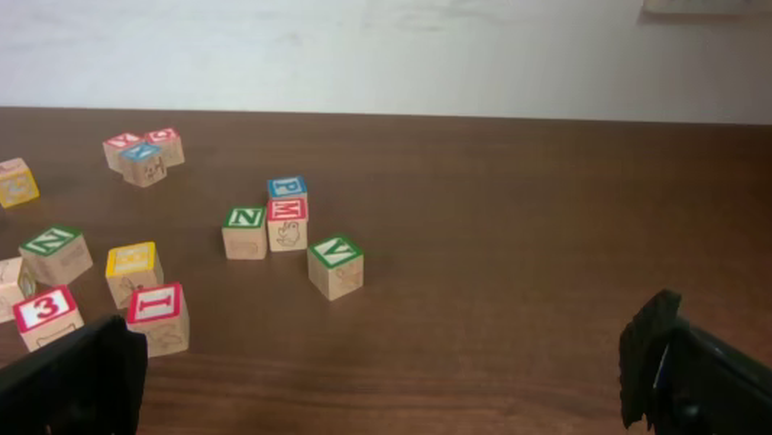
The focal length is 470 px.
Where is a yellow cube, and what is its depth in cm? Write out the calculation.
Pixel: (9, 174)
Endpoints: (4, 163), (22, 202)
Size in the image = √((22 − 4)² + (202 − 163)²) = 43 px
Real size ≈ 3.9 cm
Depth = focal length × real size / size in the image = 470 × 3.9 / 43 = 42.6 cm
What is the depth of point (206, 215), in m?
0.423
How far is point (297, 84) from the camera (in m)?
0.611
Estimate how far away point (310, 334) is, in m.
0.309
